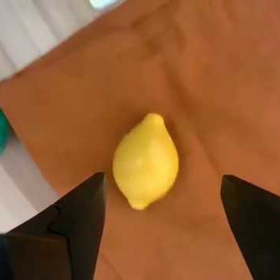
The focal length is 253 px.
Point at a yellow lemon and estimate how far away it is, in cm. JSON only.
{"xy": [145, 171], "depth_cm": 16.1}
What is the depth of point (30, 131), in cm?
18.4
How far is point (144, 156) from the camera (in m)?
0.161
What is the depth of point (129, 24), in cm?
17.4
